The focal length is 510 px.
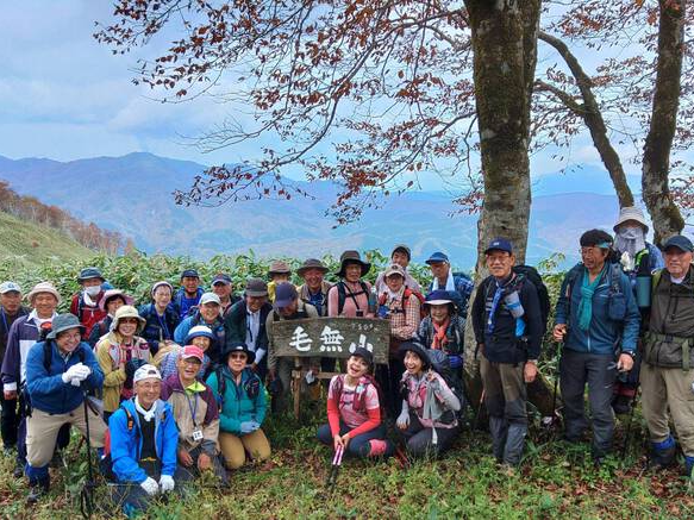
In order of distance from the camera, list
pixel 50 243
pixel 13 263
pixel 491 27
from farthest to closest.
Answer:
pixel 50 243
pixel 13 263
pixel 491 27

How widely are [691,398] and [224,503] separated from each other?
4.52 m

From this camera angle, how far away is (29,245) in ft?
140

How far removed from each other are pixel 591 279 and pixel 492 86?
2.30 m

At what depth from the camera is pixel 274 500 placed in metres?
4.99

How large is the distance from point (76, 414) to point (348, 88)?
5.37m

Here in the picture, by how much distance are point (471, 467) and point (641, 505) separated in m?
1.52

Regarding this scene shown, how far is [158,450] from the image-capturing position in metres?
5.08

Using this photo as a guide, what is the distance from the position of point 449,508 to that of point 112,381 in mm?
3758

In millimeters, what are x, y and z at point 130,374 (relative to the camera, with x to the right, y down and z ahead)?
(-2420, 1279, 5700)

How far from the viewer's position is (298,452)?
5.98 m

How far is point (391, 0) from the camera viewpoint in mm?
6616

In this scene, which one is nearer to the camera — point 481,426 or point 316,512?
point 316,512

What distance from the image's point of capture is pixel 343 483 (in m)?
5.20

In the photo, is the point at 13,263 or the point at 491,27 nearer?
the point at 491,27

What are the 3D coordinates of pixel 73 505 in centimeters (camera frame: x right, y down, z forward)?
(-271, 243, 506)

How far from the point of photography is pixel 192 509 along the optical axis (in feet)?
15.4

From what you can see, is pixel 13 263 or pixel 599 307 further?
pixel 13 263

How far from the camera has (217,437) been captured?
5.64 metres

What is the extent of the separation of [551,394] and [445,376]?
1.23 m

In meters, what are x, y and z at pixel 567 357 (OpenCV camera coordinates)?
(2.25, 1.00, 5.13)

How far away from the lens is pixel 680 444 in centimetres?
502

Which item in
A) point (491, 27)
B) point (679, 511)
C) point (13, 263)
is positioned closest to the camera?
point (679, 511)
